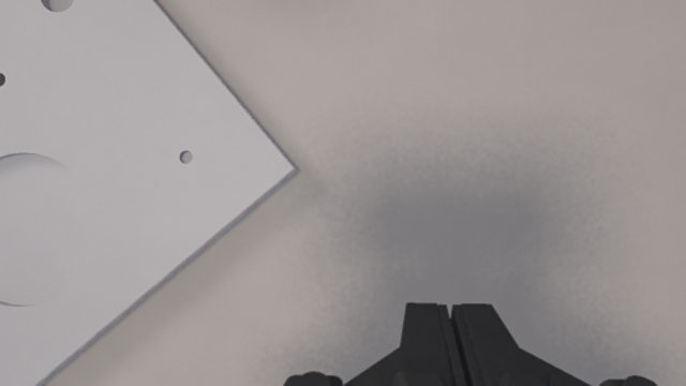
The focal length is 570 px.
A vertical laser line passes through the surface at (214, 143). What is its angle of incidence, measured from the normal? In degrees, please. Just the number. 0
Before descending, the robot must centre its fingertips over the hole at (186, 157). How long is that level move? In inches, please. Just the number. 3.3
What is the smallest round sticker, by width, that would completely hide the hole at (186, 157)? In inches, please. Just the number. 0.2
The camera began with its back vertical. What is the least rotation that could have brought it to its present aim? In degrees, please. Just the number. 87
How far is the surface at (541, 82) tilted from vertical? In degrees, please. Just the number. 90
